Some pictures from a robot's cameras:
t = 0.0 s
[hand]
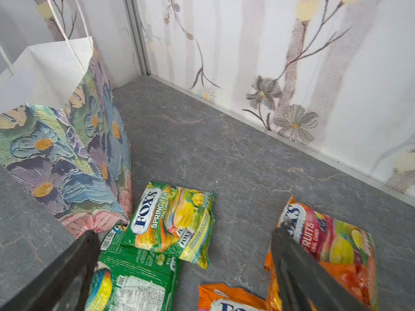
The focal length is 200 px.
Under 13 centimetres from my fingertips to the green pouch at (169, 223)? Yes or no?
no

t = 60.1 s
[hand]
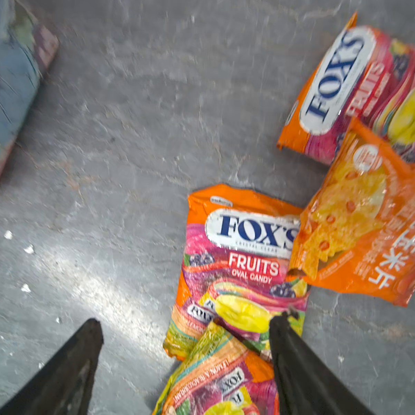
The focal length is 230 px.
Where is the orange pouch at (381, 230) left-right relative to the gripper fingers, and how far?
16.3 centimetres to the right.

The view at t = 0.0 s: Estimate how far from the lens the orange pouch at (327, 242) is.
Estimated at 31.1 centimetres.

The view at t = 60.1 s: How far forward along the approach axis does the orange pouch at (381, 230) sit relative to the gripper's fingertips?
Approximately 9.7 centimetres.

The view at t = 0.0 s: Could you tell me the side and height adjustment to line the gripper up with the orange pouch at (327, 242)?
Translate 22.7 centimetres to the right and 20.2 centimetres down.

